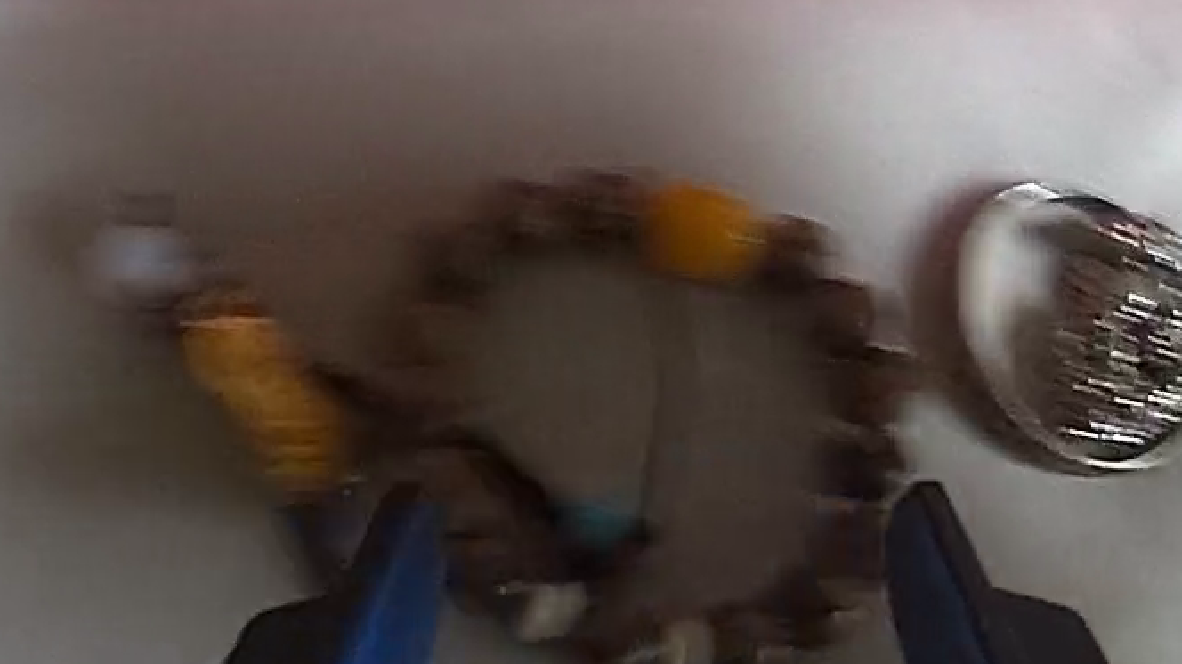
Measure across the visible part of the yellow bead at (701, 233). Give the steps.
True span: about 1.7 cm
Edges: (646, 220), (765, 250)
Span in the image = sqrt((765 - 646)^2 + (250 - 220)^2) = 123 px
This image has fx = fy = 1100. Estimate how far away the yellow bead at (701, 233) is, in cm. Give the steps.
Depth = focal length * true span / span in the image = 1100 * 1.7 / 123 = 15.2 cm
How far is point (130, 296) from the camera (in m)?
0.14
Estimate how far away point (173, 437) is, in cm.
13.6
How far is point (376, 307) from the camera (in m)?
0.15
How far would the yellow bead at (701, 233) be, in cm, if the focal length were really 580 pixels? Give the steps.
Depth = focal length * true span / span in the image = 580 * 1.7 / 123 = 8.0 cm
